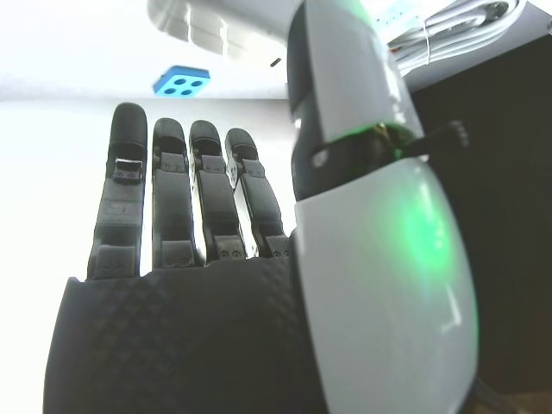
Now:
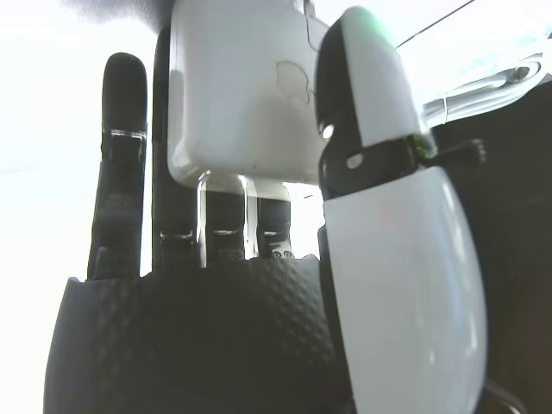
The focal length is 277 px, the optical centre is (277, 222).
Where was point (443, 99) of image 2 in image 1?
[426, 39]
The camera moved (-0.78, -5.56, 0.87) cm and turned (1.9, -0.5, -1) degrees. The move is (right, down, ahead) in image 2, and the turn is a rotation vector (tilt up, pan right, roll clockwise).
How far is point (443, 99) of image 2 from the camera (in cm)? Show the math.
Same point in image 1: (426, 39)
Lens distortion: too large to triangulate
Estimated depth: about 27.1 cm
